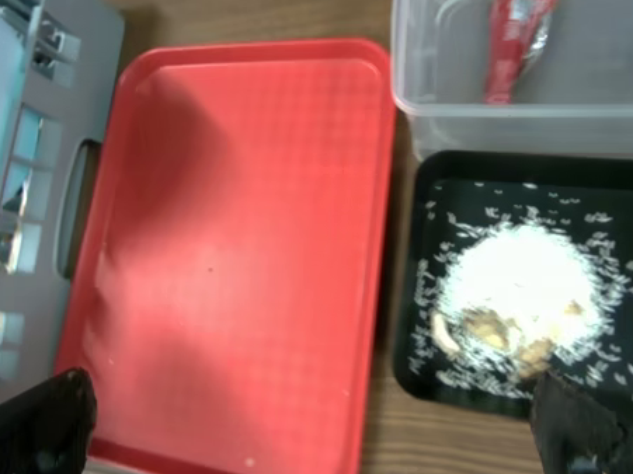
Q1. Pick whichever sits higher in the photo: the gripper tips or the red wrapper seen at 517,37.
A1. The red wrapper seen at 517,37 is higher in the photo.

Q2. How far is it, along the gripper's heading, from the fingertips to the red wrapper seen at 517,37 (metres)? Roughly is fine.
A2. 0.33 m more.

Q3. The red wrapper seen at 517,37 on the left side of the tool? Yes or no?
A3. No

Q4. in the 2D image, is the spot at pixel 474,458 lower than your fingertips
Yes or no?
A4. Yes.

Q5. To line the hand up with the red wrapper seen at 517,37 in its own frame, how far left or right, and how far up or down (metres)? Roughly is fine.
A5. You'd move 0.16 m right and 0.06 m up.

